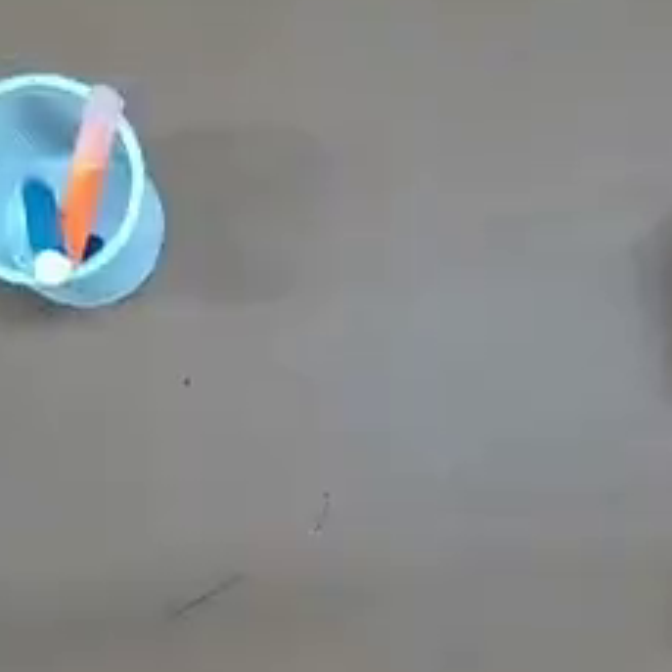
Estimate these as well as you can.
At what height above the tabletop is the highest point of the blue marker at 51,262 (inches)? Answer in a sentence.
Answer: Measured up from the tabletop, the highest point of the blue marker at 51,262 is at 4.6 inches.
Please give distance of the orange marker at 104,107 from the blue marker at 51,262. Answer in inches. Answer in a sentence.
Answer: The distance separating the orange marker at 104,107 and the blue marker at 51,262 is roughly 2.7 inches.
